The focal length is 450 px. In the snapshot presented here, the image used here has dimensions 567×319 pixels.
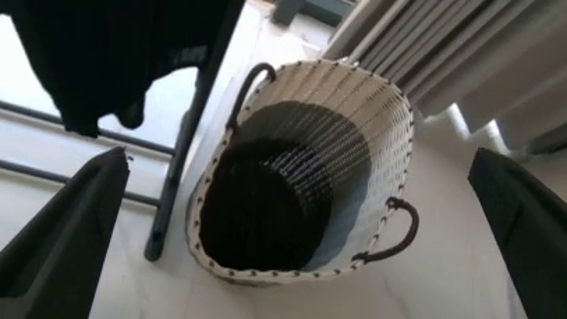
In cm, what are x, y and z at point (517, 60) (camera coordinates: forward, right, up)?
(128.5, 64.6, 27.3)

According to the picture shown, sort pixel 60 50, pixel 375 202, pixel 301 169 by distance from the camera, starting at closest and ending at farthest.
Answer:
pixel 60 50 → pixel 375 202 → pixel 301 169

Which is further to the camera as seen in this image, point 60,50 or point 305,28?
point 305,28

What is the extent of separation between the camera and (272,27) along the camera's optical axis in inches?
55.25

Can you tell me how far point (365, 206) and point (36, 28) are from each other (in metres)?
0.667

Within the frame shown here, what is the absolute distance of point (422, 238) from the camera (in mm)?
1346

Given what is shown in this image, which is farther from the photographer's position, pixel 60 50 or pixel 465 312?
pixel 465 312

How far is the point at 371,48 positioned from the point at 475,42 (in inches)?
10.56

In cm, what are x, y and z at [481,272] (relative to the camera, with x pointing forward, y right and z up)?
(137.6, 59.4, -34.0)

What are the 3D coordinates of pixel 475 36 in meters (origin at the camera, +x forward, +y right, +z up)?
(1.196, 0.494, 0.315)

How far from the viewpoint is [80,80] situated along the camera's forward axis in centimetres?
63.4

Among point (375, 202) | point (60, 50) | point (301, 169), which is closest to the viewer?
point (60, 50)

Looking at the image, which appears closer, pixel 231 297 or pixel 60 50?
pixel 60 50

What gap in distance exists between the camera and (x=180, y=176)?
3.556ft

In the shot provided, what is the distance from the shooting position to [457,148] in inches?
59.76

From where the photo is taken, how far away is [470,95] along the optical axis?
142.0cm

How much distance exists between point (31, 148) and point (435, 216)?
1.128 metres

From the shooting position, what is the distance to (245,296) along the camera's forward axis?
1.107 m

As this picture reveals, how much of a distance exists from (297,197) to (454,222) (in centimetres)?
54.2

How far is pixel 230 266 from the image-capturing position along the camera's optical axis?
1077 millimetres

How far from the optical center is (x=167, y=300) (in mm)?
1038

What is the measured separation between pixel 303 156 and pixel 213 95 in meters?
0.309

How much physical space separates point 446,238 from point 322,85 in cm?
71.1
